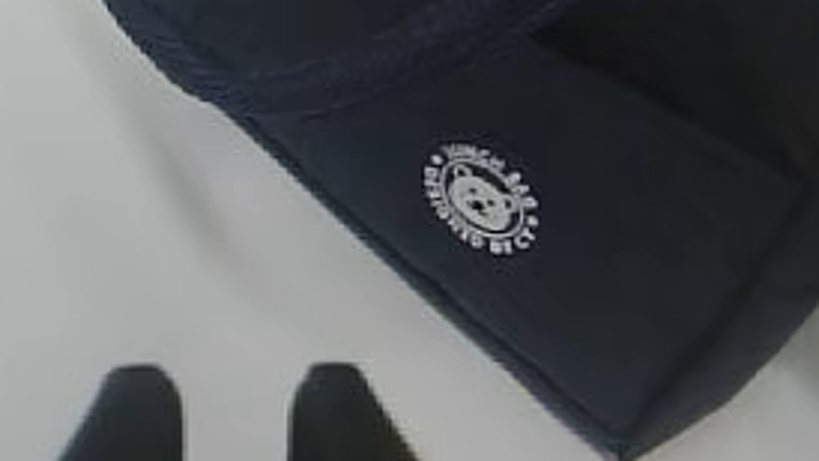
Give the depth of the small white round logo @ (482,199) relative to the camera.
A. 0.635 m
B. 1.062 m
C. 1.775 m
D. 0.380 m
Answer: D
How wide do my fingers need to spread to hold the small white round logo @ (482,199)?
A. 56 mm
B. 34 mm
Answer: B
